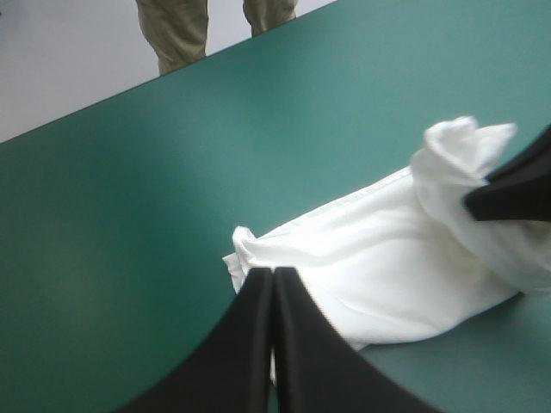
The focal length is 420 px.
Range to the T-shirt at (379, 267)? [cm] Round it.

44 cm

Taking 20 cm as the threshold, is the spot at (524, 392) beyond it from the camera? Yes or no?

yes

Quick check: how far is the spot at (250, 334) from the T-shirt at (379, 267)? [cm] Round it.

38 cm

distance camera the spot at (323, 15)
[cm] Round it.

63 cm

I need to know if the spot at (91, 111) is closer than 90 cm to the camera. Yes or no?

yes

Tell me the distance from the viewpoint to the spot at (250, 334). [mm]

82 mm

